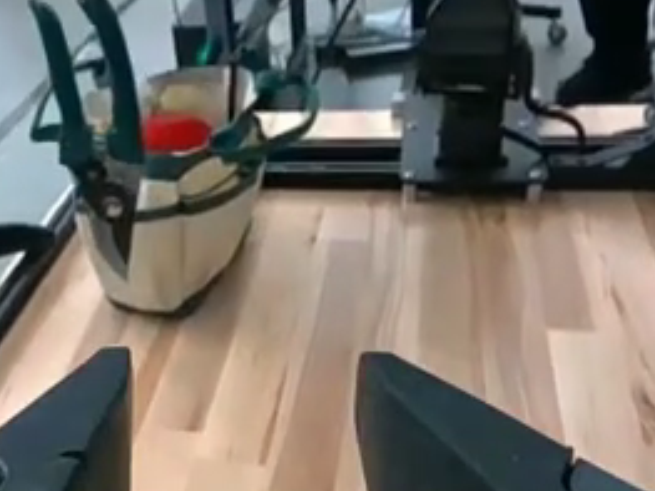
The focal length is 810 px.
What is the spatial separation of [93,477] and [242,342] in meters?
0.539

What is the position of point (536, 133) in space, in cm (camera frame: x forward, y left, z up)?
(81.5, -19.2, 10.6)

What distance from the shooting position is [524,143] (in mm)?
797

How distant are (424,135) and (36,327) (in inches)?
16.86

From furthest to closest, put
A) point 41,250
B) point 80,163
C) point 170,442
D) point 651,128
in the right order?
point 651,128
point 41,250
point 80,163
point 170,442

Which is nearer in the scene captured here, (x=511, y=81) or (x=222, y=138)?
(x=222, y=138)

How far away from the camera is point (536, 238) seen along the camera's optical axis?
28.32 inches

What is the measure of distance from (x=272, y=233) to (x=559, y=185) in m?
0.261

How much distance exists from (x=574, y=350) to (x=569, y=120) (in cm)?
27.5

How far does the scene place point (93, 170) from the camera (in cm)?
56.9

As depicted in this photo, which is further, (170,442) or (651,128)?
(651,128)

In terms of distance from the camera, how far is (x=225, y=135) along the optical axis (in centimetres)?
57.6

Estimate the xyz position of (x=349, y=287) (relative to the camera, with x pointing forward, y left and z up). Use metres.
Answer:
(0.663, -0.015, -0.034)

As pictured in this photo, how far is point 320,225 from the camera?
2.454ft

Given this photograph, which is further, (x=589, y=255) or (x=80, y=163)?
(x=589, y=255)

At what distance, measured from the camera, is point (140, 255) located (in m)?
0.587

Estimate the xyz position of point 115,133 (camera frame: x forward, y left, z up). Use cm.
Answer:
(56.4, 15.2, 8.1)

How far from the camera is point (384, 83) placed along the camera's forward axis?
3.078m

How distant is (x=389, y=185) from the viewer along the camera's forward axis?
2.615 ft

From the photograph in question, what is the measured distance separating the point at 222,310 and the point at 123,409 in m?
0.557

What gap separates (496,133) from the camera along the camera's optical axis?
0.768 metres

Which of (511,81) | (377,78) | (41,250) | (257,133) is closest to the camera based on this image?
(257,133)

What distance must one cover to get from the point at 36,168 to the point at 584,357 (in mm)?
2612
